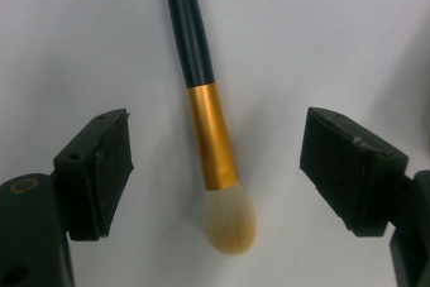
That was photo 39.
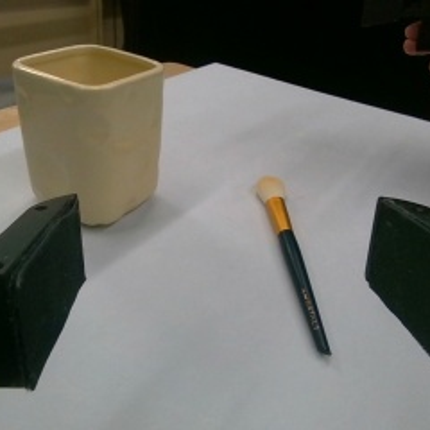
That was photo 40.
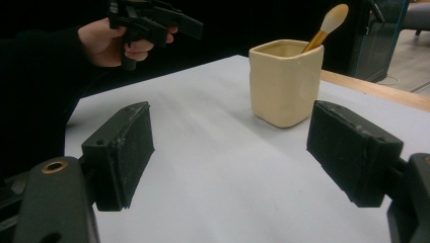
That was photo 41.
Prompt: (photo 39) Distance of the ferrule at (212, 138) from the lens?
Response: Around 4.6 in.

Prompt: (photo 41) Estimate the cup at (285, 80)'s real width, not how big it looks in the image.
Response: I'd estimate 4.0 in.

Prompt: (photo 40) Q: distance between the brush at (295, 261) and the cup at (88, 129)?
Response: I'd say 6.5 in.

